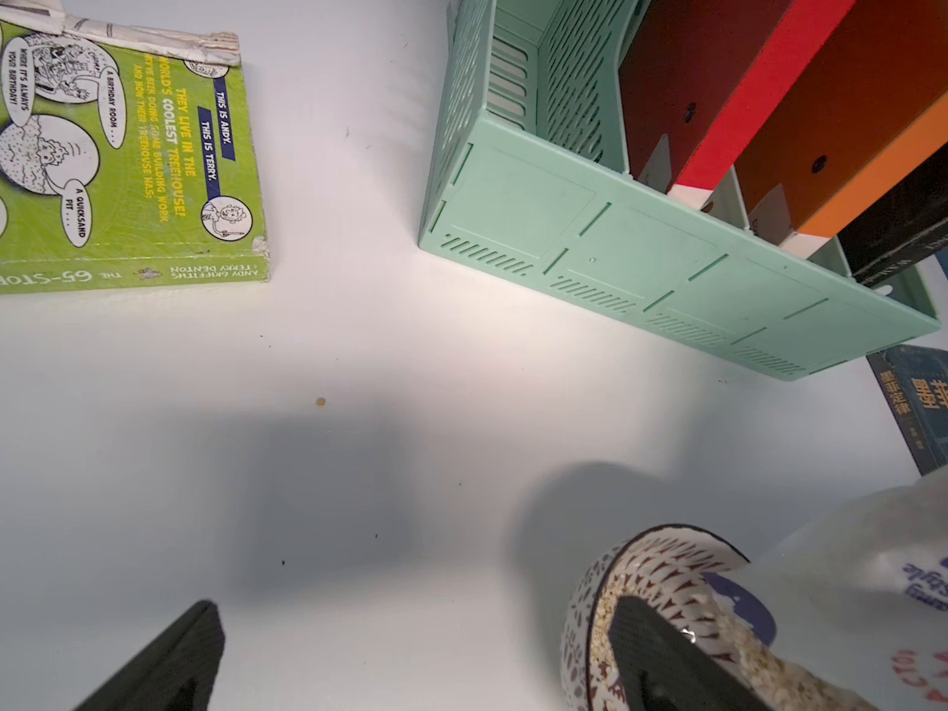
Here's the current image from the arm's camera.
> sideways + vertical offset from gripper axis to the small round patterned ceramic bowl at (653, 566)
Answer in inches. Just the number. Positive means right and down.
+4.6, +3.2
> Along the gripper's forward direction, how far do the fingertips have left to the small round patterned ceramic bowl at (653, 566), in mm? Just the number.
76
